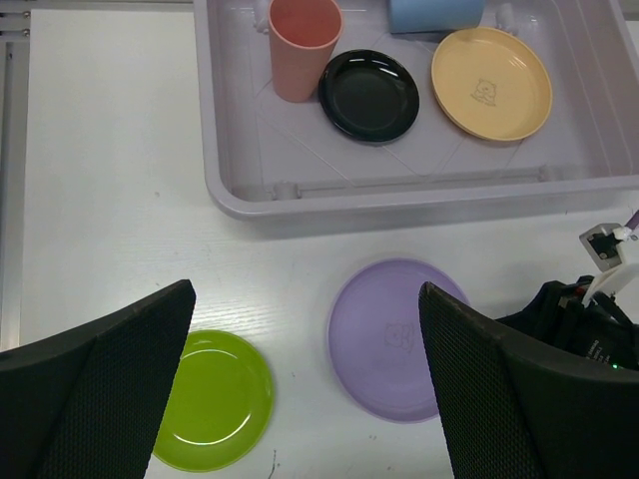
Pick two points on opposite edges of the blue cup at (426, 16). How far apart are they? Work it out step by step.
Real span ≈ 13.5 cm
Edges: (389, 16), (481, 16)
Apparent span = 481 - 389 = 92 px
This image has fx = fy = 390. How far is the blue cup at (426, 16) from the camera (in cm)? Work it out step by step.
Depth = focal length · real span / apparent span = 390 · 13.5 / 92 = 57.2 cm
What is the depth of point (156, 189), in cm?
50.1
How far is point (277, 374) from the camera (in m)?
0.471
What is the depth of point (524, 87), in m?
0.626
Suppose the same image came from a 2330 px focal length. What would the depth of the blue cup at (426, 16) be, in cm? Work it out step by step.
Depth = focal length · real span / apparent span = 2330 · 13.5 / 92 = 341.9 cm
